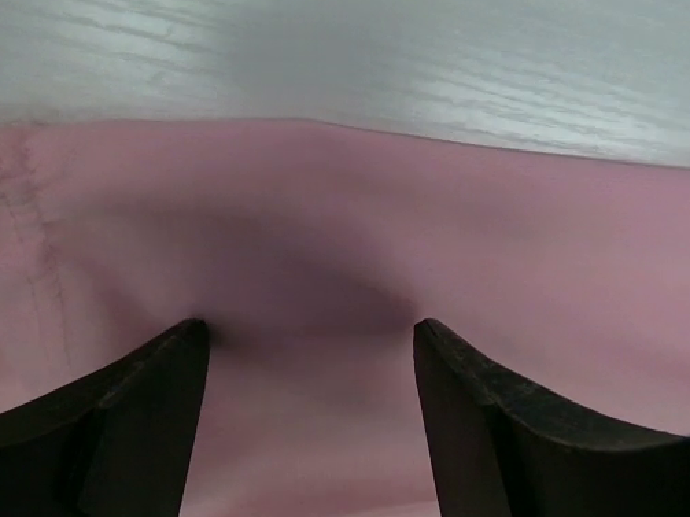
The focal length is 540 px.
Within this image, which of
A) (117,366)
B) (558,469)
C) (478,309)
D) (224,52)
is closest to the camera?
(558,469)

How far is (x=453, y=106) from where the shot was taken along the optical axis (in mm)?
133

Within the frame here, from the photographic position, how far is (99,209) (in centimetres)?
13.2

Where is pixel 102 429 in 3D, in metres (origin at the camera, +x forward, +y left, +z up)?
(0.082, 0.038, -0.027)

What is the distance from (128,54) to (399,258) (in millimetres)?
83

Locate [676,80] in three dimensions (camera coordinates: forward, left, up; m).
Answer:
(0.136, -0.083, 0.045)

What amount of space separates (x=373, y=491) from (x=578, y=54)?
0.137m

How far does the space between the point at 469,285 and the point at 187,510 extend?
0.111 m

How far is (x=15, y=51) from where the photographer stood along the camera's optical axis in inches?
4.67

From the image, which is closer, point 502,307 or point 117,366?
point 117,366

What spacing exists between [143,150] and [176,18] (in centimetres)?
3.1

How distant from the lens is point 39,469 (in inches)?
2.53

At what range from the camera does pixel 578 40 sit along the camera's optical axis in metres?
0.131

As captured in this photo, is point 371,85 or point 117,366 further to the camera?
point 371,85

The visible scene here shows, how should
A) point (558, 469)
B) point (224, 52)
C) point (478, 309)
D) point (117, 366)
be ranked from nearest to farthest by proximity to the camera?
point (558, 469) → point (117, 366) → point (224, 52) → point (478, 309)

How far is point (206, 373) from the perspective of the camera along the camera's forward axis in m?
0.150

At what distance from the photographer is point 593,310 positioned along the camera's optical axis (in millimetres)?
155

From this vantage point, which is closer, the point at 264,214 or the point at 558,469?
the point at 558,469

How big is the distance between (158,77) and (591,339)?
0.138m

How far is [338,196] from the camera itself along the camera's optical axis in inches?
5.39

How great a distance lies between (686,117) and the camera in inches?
5.50

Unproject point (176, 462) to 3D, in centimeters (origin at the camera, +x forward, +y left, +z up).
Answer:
(12.0, 3.9, -4.7)
